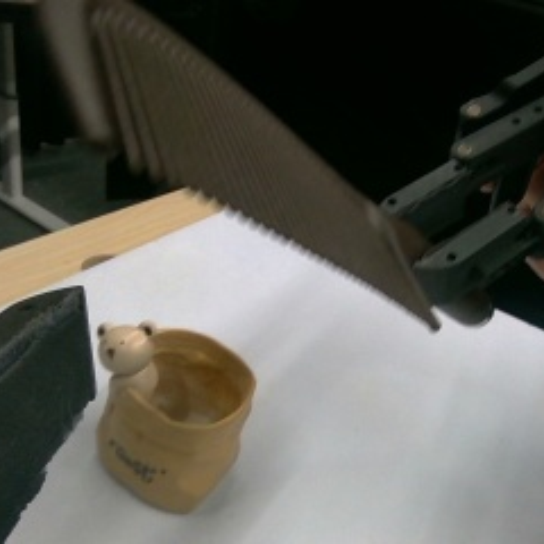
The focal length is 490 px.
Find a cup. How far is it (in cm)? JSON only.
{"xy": [171, 436], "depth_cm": 24.4}
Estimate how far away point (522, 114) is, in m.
0.186
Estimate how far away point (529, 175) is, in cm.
21.6
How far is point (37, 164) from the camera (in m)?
2.061
